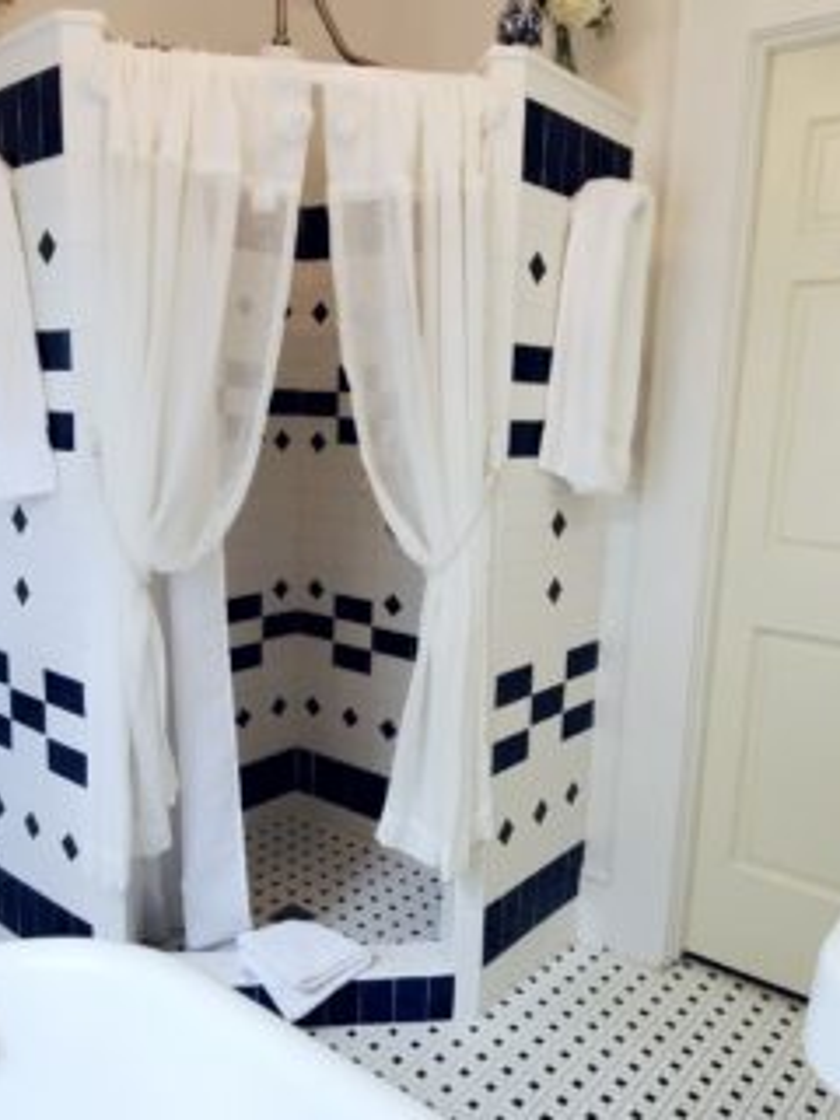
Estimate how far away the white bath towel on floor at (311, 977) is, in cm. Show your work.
Endpoints: (280, 1013), (365, 946)
Physical span ≈ 24.0 cm
Span in pixels = √((365 - 280)² + (1013 - 946)²) = 108 px
Focal length ≈ 870 px
Depth = focal length · physical span / span in pixels = 870 · 24.0 / 108 = 193.3 cm
